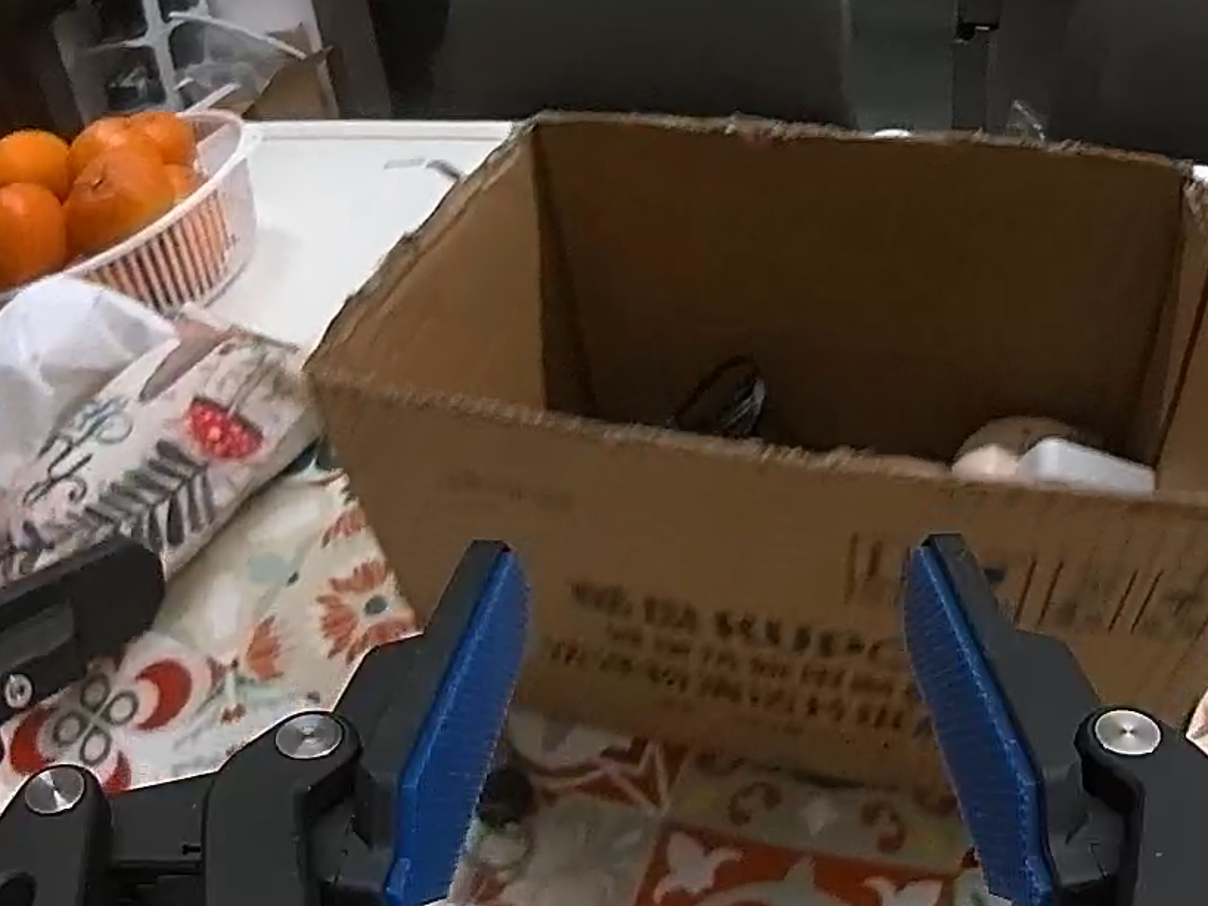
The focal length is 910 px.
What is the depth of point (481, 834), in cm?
25.1
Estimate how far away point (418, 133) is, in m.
0.710
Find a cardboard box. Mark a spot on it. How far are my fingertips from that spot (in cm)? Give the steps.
Where the fingertips would meet: at (719, 576), depth ≈ 12.9 cm
Cardboard box: at (915, 291), depth ≈ 30.9 cm
Ahead = object depth - fingertip depth = 30.9 - 12.9 = 18.0 cm
Right of the fingertips ≈ 6.9 cm
Down from the fingertips ≈ -4.8 cm
Straight-line distance = √(ahead² + right² + down²) = √(18.0² + 6.9² + (-4.8)²) = 19.9 cm
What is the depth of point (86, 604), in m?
0.115
